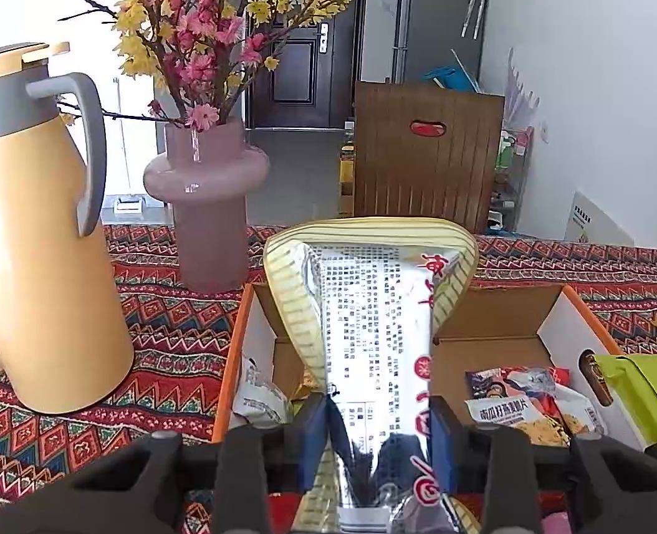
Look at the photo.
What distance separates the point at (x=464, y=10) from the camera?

approx. 257 cm

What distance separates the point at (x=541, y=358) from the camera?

approx. 44 cm

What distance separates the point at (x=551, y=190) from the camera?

approx. 172 cm

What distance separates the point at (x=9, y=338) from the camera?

approx. 32 cm

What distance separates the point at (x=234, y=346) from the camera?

approx. 35 cm

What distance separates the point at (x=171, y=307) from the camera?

approx. 52 cm

